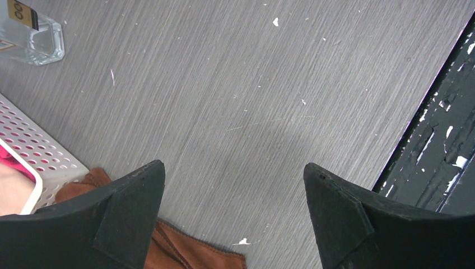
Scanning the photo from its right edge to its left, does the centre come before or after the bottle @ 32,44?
Before.
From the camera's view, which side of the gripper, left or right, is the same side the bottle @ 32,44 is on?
Left.
